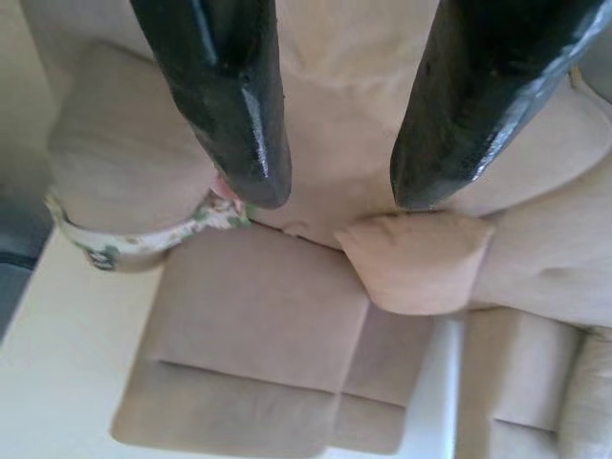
How far into the scene is pixel (206, 343), counting from the camera? Roughly is fine. Answer: Approximately 976mm.
Check: pixel (253, 145) nearer than 100mm to camera? Answer: Yes.
How far from the camera would you say pixel (469, 157) is? Roughly is fine. Answer: Approximately 68mm.
Range to pixel (471, 150)? Roughly is fine. Answer: Approximately 67mm.
Determine whether pixel (491, 268) is positioned at a distance of less than 2400mm from the camera. Answer: Yes.
